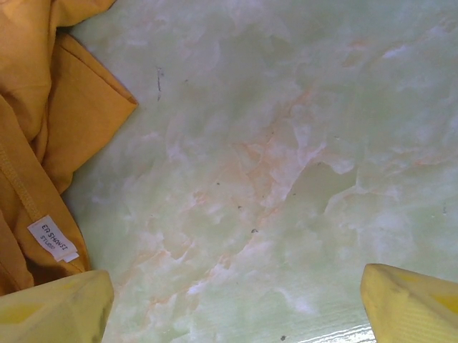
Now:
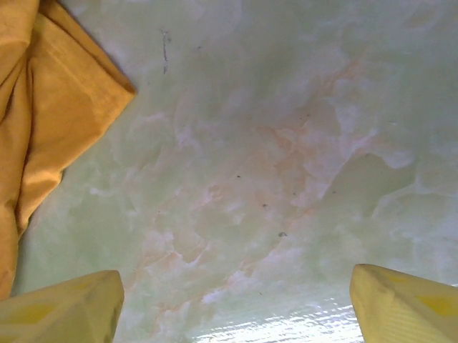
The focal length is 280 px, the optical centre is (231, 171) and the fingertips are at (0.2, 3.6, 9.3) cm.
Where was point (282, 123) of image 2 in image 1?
[252, 140]
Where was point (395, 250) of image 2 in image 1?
[344, 240]
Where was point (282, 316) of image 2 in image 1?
[255, 303]
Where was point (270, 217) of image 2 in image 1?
[244, 217]
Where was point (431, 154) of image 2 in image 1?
[366, 162]
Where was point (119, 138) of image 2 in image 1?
[119, 154]
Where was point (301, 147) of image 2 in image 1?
[268, 158]
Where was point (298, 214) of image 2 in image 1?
[266, 213]
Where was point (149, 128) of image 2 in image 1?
[144, 145]
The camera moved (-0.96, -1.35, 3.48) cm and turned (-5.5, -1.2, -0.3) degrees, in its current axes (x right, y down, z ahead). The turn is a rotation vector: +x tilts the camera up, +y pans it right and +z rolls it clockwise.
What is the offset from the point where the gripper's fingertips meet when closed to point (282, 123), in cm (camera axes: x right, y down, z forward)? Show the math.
In image 1: (252, 140)
Lens distortion: small
With the camera's turn undone = (252, 140) rotated by (5.5, 1.2, 0.3) degrees = (259, 112)
Parallax in x = 259 − 282 = -23 px
Pixels from centre = 259 − 231 = 28 px
Depth = (focal length × move right − pixels from centre × move ahead) / parallax = (280 × (-0.96) − 28 × 3.48) / (-23) = (-268.8 − 97.44) / (-23) = -366.24 / (-23) = 15.9 cm
Right of the camera = (x − centre x) × depth / focal length = (282 − 231) × 15.9 / 280 = 2.9 cm
Down from the camera = (y − centre y) × depth / focal length = (123 − 171) × 15.9 / 280 = -2.7 cm
Offset = (right, down, depth) − fingertips = (2.9, -2.7, 15.9) − (0.2, 3.6, 9.3) = (2.7, -6.3, 6.6) cm
Between the fingers? no
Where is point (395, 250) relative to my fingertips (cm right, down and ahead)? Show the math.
In image 1: (344, 240)
Lens distortion: small
With the camera's turn undone = (344, 240) rotated by (5.5, 1.2, 0.3) degrees = (348, 213)
Parallax in x = 348 − 395 = -47 px
Pixels from centre = 348 − 231 = 117 px
Depth = (focal length × move right − pixels from centre × move ahead) / parallax = (280 × (-0.96) − 117 × 3.48) / (-47) = (-268.8 − 407.16) / (-47) = -675.96 / (-47) = 14.4 cm
Right of the camera ≈ 8.6 cm
Down from the camera ≈ 4.1 cm
Offset = (right, down, depth) − fingertips = (8.6, 4.1, 14.4) − (0.2, 3.6, 9.3) = (8.4, 0.5, 5.1) cm
Between the fingers? no
